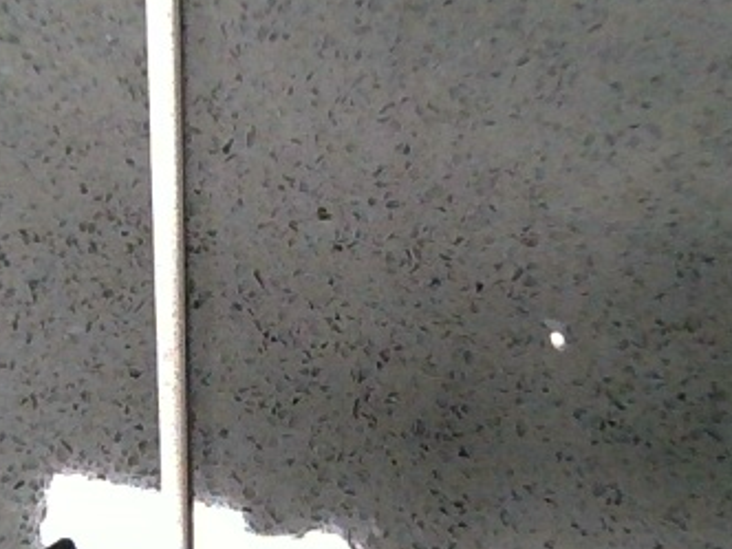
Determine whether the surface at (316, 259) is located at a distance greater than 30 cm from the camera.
no
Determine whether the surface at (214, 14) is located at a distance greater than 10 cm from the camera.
yes
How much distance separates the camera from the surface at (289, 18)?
20.6 cm
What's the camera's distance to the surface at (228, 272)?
20.6 cm
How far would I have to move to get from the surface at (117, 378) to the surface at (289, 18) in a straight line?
9.2 cm
